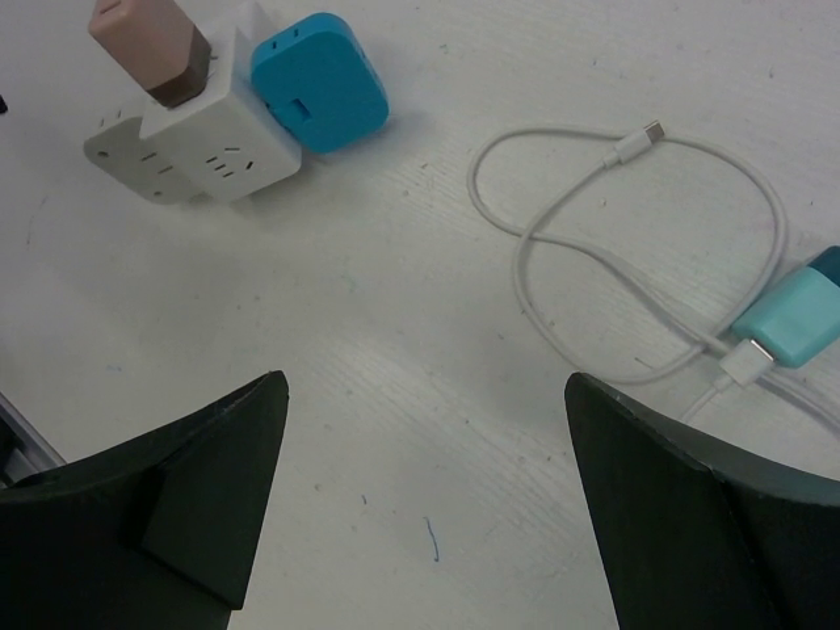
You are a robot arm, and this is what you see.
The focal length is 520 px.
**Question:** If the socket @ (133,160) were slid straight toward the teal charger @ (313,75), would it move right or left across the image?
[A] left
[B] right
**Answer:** B

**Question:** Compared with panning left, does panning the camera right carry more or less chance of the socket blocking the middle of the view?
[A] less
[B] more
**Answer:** A

